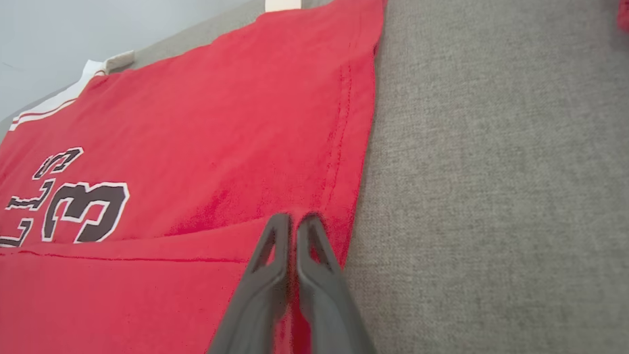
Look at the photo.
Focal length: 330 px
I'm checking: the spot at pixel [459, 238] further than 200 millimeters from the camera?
no
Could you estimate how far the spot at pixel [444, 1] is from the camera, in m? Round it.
0.18
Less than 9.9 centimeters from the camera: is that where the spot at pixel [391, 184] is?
no
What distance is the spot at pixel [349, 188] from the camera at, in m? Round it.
0.14
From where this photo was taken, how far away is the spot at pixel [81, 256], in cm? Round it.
18
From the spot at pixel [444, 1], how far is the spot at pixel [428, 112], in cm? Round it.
8
